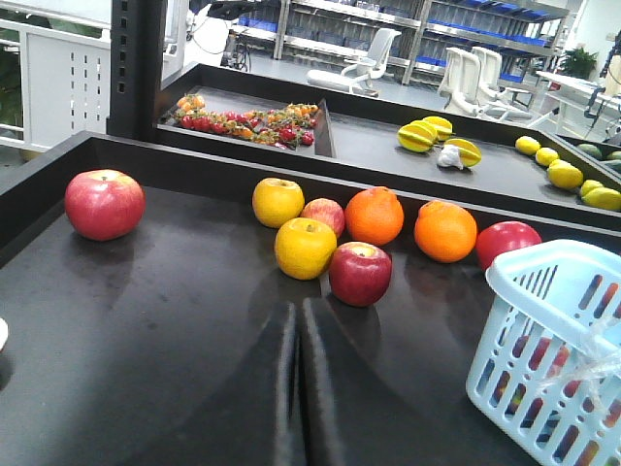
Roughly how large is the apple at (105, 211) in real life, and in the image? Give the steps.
True span ≈ 9.2 cm
Opposite edges: (105, 169), (105, 240)
Apparent span = 240 − 169 = 71 px
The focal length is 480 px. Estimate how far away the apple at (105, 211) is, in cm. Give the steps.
Depth = focal length × true span ÷ apparent span = 480 × 9.2 ÷ 71 = 62.2 cm
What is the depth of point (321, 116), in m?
1.35
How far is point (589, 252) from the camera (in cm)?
53.5
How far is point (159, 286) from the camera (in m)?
0.57
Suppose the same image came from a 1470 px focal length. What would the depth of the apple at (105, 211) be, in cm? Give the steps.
Depth = focal length × true span ÷ apparent span = 1470 × 9.2 ÷ 71 = 190.5 cm
